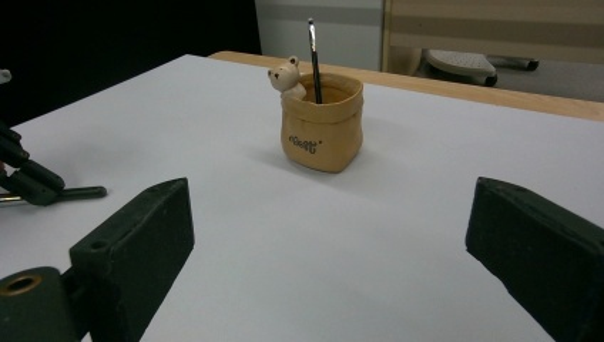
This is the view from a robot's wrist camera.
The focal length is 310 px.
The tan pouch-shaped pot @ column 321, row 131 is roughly 7.5 cm across.
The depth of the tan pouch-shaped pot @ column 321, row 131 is 28.0 cm.
